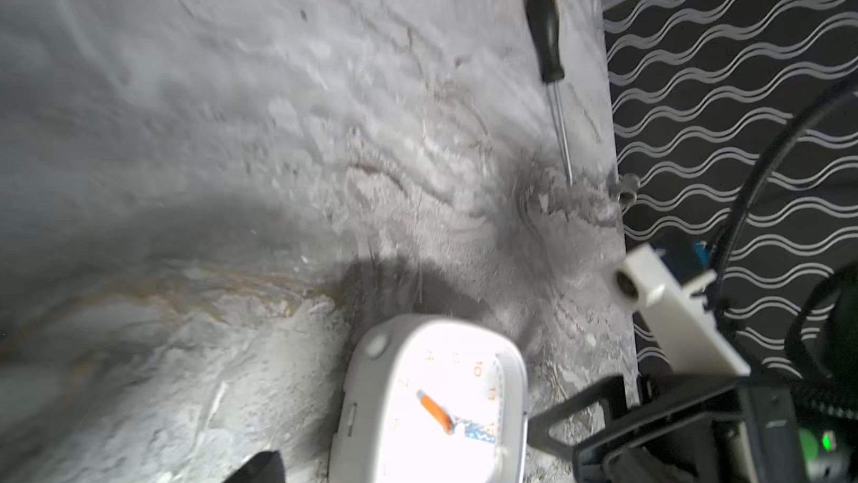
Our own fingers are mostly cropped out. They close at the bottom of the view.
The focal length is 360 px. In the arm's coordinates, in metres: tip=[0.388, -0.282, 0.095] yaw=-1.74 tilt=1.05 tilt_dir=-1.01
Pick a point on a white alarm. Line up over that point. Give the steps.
White alarm: pixel (427, 451)
Spot straight below the gripper: (297, 425)
Error right in the picture ≈ 0.041 m
Error up in the picture ≈ -0.012 m
Picture right, in the arm's axes = (cos(yaw), sin(yaw)) = (cos(-1.74), sin(-1.74)) = (-0.168, -0.986)
Picture up, in the arm's axes = (-sin(yaw), cos(yaw)) = (0.986, -0.168)
Move = error right × picture right + error up × picture up = 0.041 × (-0.168, -0.986) + (-0.012) × (0.986, -0.168) = (-0.019, -0.038) m
Target = tip + move = (0.388, -0.282) + (-0.019, -0.038) = (0.369, -0.320) m
Distance to move = √((-0.019)² + (-0.038)²) = 0.042 m
Lined up to begin with (within 0.02 m)? 0.042 ≥ 0.02, so no
